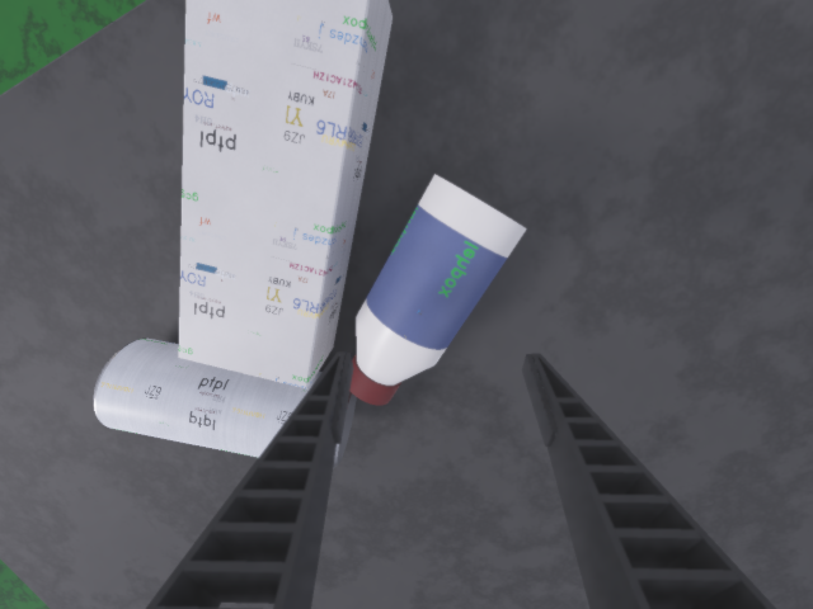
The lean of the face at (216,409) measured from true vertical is 63 deg.
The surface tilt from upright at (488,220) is 81 deg.
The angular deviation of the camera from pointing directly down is 19 deg.
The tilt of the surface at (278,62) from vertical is 90 deg.
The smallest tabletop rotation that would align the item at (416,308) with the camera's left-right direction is 61 deg.
